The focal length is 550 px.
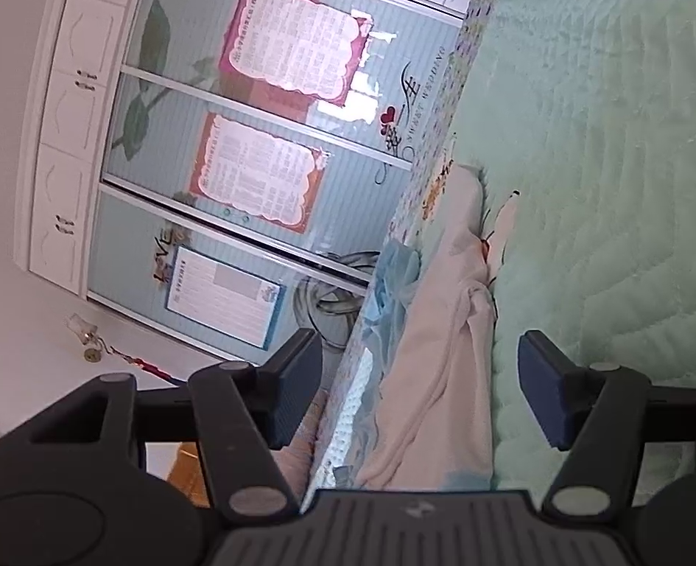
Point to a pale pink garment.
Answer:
(448, 320)

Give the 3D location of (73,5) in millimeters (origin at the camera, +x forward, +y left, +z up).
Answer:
(2345, 1487, 1359)

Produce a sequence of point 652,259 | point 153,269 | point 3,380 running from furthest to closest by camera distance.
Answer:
point 153,269 > point 3,380 > point 652,259

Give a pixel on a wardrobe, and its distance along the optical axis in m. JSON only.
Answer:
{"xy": [244, 144], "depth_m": 2.569}

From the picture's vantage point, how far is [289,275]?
281.1 cm

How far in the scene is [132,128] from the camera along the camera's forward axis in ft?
8.61

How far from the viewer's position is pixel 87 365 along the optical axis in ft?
8.70

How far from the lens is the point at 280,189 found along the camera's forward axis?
2643mm

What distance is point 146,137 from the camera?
2.63 m

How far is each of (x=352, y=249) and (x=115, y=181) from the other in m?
1.34

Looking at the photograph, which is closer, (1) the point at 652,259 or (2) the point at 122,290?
(1) the point at 652,259

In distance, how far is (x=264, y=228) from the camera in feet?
9.03

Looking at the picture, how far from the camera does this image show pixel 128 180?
2.76 metres

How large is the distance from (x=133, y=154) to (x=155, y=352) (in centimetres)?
106.7

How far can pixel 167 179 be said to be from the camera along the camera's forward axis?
271.8 centimetres

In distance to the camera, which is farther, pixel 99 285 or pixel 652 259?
pixel 99 285

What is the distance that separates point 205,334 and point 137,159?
102.7 cm

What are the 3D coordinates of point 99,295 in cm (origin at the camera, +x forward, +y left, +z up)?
(306.5, 148.7, -10.7)

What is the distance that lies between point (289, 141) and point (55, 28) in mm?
1455
